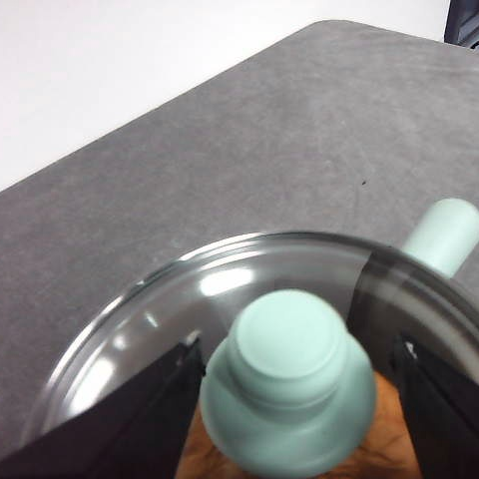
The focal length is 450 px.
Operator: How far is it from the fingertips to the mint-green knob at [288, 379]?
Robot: 0.7 inches
